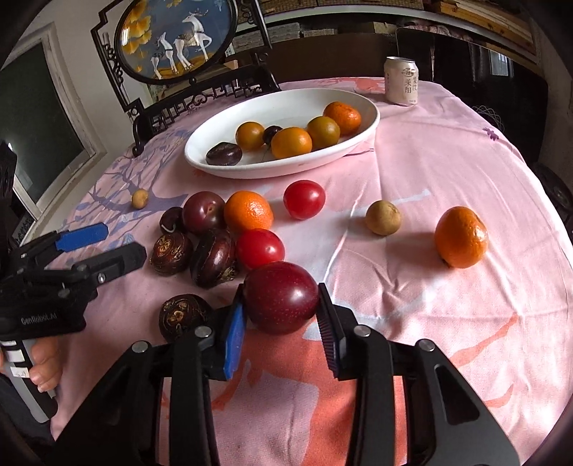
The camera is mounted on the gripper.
Q: Please report the distance between the lens and the point at [226, 246]. Give it in cm. No need to be exact. Return JSON.
A: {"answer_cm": 14}
Q: Please report the distance between the lens and the point at [362, 212]. Give it in cm. No need to be exact. Return JSON.
A: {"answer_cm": 17}
Q: Please report the distance between the lens and the point at [255, 114]. Give it in cm. No need to be exact. Return JSON.
A: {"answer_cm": 33}
Q: Please report the distance between the lens and the point at [284, 88]. Give it in cm. No need to be exact. Return JSON.
A: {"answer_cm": 49}
Q: Please report the distance between the lens and the point at [217, 136]. Give it in cm. No need to be exact. Return JSON.
A: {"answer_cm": 30}
Q: Please report the distance between the lens and the point at [382, 107]. Give it in cm. No need to be exact. Return JSON.
A: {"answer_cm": 30}
